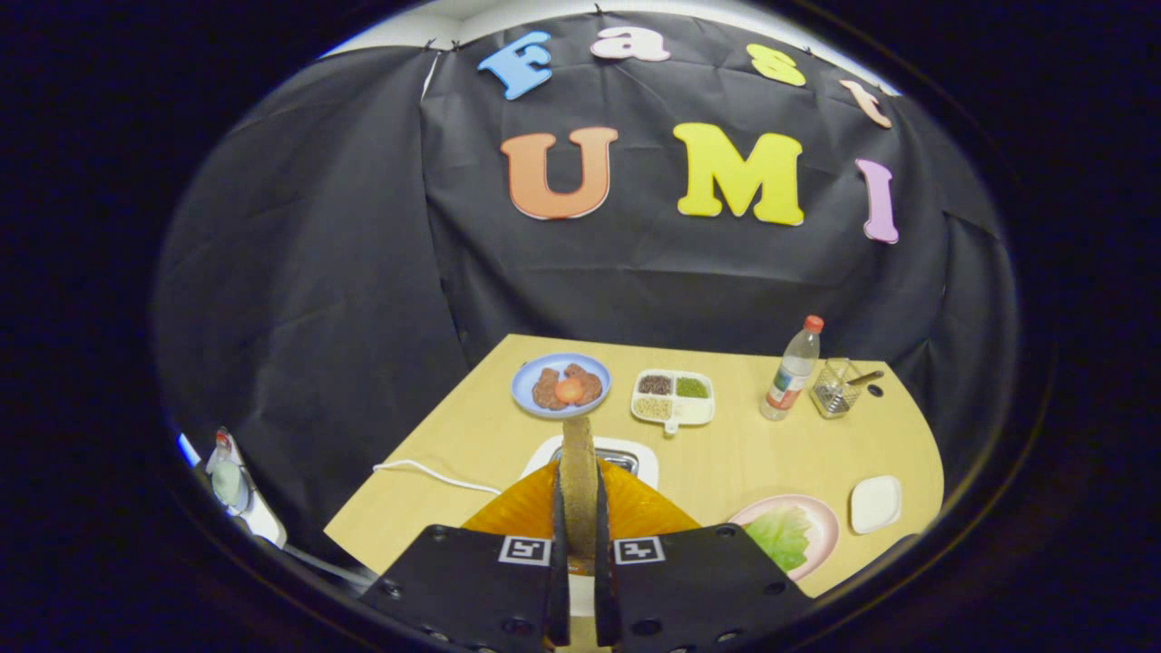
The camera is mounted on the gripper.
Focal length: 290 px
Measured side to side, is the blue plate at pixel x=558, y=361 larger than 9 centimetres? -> Yes
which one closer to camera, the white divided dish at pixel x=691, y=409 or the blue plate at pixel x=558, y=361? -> white divided dish
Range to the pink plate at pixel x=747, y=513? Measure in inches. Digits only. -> 10.6
